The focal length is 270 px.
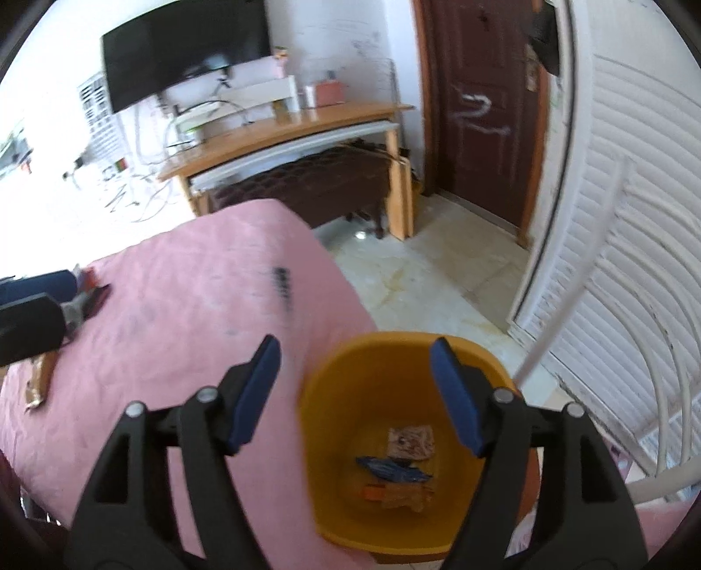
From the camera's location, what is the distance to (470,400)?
7.1 cm

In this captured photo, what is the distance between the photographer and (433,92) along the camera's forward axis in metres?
1.443

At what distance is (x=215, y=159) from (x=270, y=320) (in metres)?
0.903

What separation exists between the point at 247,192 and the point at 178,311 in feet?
3.456

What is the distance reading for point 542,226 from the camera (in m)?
0.645

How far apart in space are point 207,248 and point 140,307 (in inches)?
3.69

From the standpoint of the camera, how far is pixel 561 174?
0.521 m

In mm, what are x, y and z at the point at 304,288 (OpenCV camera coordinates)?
(-56, 13, 293)

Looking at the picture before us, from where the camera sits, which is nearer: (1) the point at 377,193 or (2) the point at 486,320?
(2) the point at 486,320

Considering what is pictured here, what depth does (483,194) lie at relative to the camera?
5.134 feet

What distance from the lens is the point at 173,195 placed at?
129.1 cm

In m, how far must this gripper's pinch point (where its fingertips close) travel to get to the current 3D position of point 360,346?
0.155

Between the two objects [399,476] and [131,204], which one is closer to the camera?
[399,476]

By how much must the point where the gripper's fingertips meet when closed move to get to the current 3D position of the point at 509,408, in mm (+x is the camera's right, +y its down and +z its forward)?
(45, 3, -65)

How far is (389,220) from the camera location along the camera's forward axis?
5.050ft

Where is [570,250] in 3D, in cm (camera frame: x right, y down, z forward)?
(61.1, -7.4, 58.4)

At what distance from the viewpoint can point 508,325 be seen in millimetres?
986

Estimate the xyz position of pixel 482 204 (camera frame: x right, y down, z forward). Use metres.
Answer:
(0.841, -0.480, 1.611)

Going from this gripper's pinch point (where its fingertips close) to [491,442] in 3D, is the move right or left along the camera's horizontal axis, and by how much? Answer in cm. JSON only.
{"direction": "right", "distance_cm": 3.6}

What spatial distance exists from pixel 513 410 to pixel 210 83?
174.9 centimetres

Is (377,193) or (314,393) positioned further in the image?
(377,193)

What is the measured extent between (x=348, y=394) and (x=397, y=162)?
1.197 m

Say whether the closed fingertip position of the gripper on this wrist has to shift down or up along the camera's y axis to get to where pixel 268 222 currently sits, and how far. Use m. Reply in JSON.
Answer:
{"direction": "up", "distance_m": 0.094}

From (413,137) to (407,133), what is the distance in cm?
6.4

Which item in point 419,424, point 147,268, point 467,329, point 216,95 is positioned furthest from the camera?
point 216,95

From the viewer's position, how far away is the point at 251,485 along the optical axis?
9.2 centimetres

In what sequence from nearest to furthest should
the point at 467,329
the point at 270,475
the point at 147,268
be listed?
the point at 270,475 < the point at 147,268 < the point at 467,329
